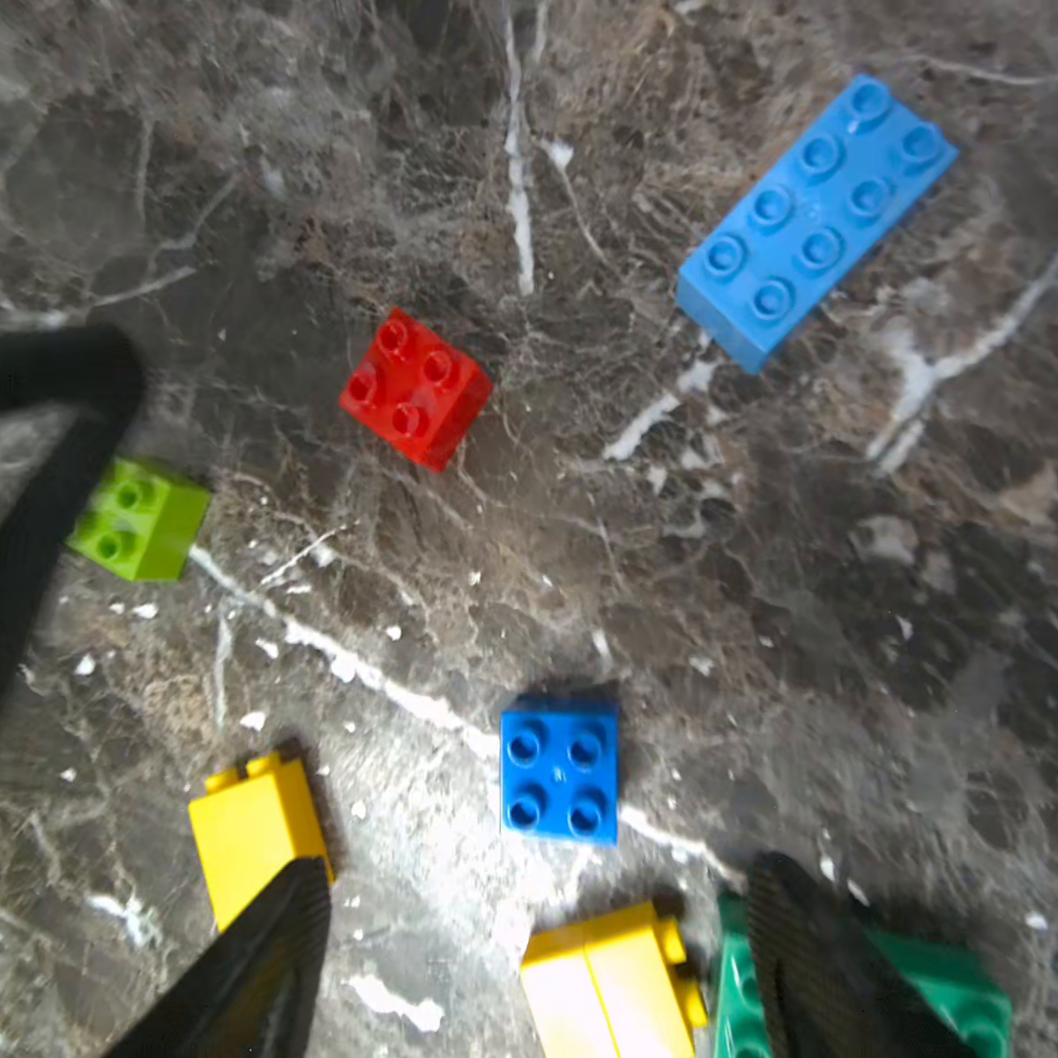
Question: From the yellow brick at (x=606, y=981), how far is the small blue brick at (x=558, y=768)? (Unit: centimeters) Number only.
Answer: 5.4

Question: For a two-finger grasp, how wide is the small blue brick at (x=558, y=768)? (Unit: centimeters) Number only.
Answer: 3.1

